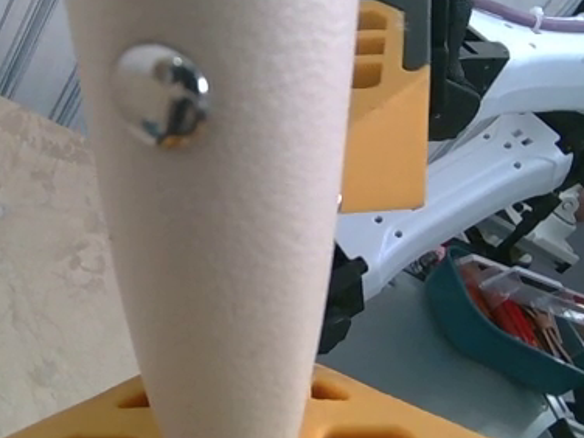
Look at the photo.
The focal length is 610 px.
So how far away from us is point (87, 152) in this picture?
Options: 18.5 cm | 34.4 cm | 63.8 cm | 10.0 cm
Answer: 63.8 cm
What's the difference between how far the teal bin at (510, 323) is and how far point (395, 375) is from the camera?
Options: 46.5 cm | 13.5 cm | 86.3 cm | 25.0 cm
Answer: 13.5 cm
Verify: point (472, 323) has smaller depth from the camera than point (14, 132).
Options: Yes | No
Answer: No
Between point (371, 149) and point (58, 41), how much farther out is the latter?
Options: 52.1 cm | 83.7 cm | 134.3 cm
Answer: 52.1 cm
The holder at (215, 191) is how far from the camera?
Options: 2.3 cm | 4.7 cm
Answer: 4.7 cm
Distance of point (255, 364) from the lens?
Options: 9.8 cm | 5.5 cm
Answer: 5.5 cm
